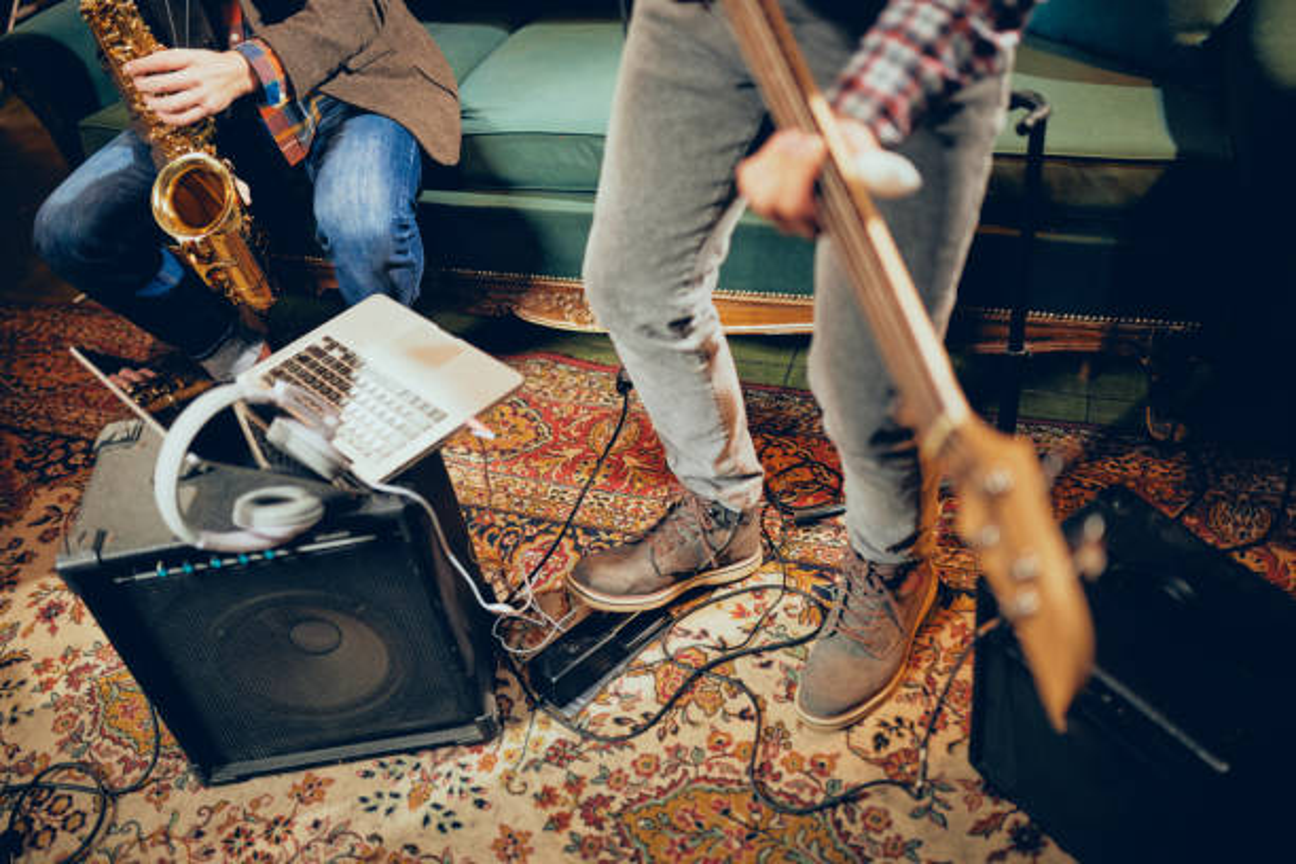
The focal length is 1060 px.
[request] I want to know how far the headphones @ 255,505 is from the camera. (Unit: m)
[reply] 1.1
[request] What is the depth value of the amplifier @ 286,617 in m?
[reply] 1.2
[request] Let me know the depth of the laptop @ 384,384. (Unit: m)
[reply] 1.3
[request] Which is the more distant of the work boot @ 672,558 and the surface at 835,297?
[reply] work boot @ 672,558
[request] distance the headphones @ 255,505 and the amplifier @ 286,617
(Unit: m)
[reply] 0.2
